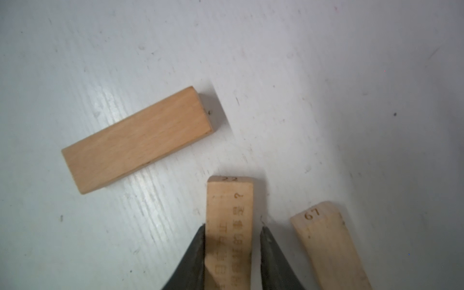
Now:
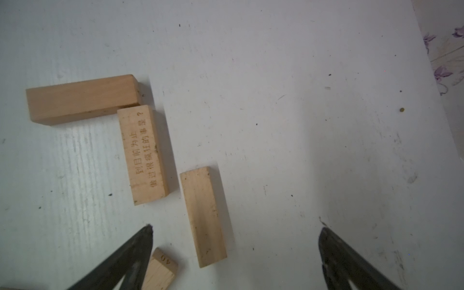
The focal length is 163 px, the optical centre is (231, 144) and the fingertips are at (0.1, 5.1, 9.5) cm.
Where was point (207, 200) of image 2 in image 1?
[350, 265]
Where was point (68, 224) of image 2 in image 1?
out of view
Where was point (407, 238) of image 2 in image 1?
out of view
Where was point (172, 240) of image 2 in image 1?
out of view
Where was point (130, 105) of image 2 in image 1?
[202, 137]
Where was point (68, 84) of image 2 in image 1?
[110, 127]
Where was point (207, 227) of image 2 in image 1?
out of view
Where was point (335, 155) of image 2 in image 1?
out of view
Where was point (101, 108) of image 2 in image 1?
[163, 153]
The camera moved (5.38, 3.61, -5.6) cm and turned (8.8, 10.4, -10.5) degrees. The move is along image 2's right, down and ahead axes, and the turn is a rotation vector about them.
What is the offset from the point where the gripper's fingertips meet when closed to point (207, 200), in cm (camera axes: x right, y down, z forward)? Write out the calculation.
In image 1: (350, 265)
Lens distortion: small
Corrected for the turn = (350, 265) rotated by (-8.8, -10.4, 10.5) degrees = (297, 312)
Shift in y = 312 - 200 = 112 px
Pixels from centre = 312 - 144 = 168 px
Depth = (focal length * move down - pixels from centre * move ahead) / shift = (163 * 3.61 - 168 * (-5.6)) / 112 = (588.43 - (-940.8)) / 112 = 1529.23 / 112 = 13.7 cm
Right of the camera: about -1.9 cm
Down from the camera: about 4.4 cm
From the fingertips = (right, down, depth) - fingertips = (-1.9, 4.4, 13.7) - (0.1, 5.1, 9.5) = (-2.0, -0.7, 4.2) cm
Between the fingers? no
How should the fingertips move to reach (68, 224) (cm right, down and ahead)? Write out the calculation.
In image 1: out of view, so can't triangulate
Depth: about 12.9 cm
Right of the camera: about -12.9 cm
Down from the camera: about 5.9 cm
From the fingertips = (right, down, depth) - fingertips = (-12.9, 5.9, 12.9) - (0.1, 5.1, 9.5) = (-13.0, 0.8, 3.4) cm
Between the fingers? no
